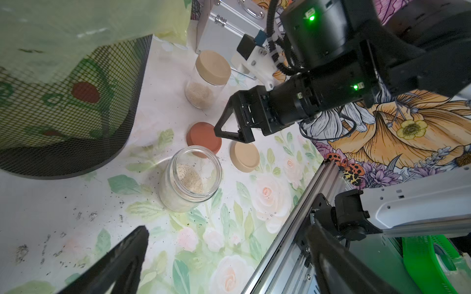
please estimate depth for the beige-lidded jar near (210, 77)
Tell me briefly. About 36.5 cm from the camera.
What is the real-world size of the beige-lidded jar near (210, 77) at its longest? Tell me briefly. Somewhere around 12.8 cm.
Tell me the distance from the viewpoint to the reddish-brown lid near (200, 136). Tell me briefly. Close to 37.3 cm.
